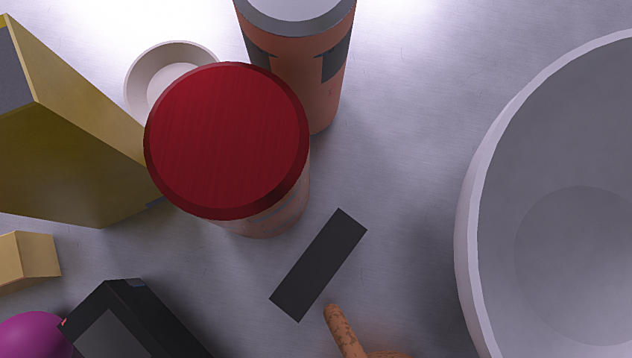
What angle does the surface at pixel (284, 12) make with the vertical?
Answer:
90 deg
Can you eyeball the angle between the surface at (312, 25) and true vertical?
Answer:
45 deg
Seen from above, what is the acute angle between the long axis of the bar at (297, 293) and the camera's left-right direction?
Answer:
52 deg
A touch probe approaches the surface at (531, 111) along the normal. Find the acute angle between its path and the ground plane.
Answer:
28 deg
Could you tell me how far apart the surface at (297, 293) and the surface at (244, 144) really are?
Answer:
11.8 cm
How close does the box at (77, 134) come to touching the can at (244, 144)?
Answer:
1.8 cm
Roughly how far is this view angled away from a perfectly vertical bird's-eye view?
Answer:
12 deg
